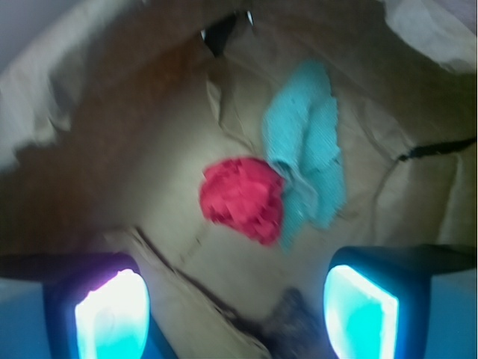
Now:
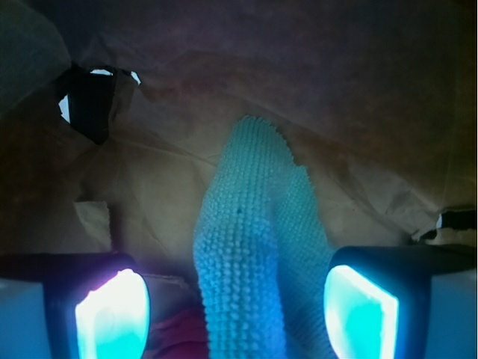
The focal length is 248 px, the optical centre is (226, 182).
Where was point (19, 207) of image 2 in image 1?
[168, 81]
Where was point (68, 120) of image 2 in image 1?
[203, 38]
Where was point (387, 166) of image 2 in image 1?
[388, 109]
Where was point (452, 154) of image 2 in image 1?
[422, 104]
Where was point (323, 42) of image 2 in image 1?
[359, 23]
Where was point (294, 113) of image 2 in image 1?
[339, 62]
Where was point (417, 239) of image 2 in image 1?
[394, 159]
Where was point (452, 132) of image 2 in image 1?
[421, 89]
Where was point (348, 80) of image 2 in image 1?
[371, 47]
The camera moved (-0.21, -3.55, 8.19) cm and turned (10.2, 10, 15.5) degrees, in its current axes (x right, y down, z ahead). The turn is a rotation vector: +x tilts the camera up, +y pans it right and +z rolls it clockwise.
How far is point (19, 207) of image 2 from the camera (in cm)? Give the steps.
Same point in image 1: (168, 81)
Lens distortion: too large to triangulate
Depth by eye ≈ 9.8 cm
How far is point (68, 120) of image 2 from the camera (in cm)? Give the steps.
Same point in image 1: (203, 38)
Lens distortion: too large to triangulate
Depth by eye ≈ 10.8 cm
